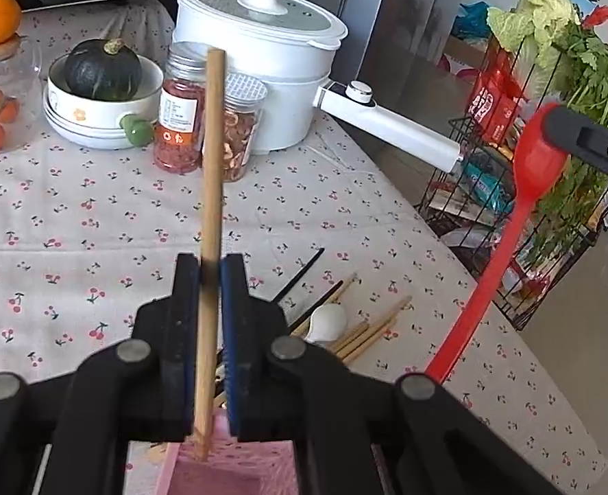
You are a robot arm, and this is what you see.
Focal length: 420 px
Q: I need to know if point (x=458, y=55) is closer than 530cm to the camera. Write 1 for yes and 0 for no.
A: 1
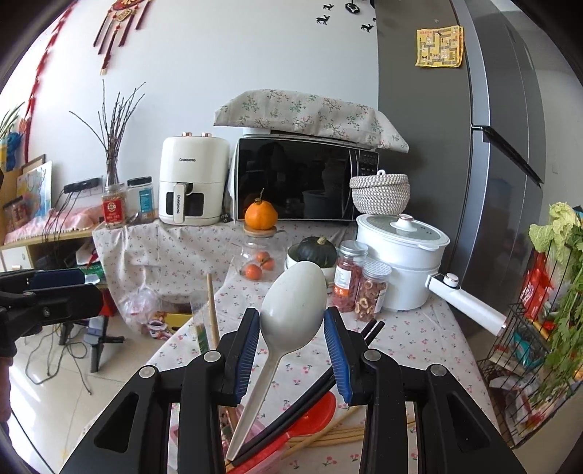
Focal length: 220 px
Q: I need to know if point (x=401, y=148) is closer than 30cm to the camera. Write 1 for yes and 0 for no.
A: 0
